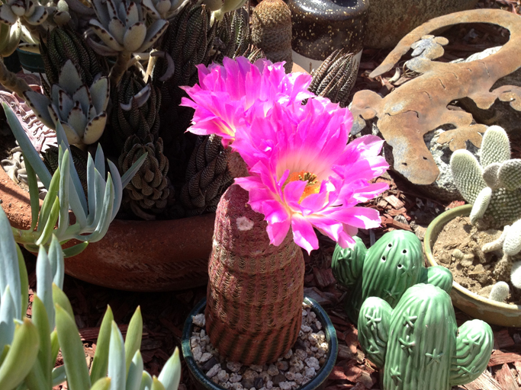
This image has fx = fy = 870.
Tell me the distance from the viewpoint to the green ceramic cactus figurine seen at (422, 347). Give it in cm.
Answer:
The z-distance from the camera to the green ceramic cactus figurine seen at (422, 347) is 62 cm.
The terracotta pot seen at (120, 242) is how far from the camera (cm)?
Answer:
Seen from the camera, the terracotta pot seen at (120, 242) lies at a depth of 66 cm.
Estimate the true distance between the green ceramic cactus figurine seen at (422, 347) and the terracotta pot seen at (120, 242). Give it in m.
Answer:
The real-world distance between the green ceramic cactus figurine seen at (422, 347) and the terracotta pot seen at (120, 242) is approximately 0.23 m.
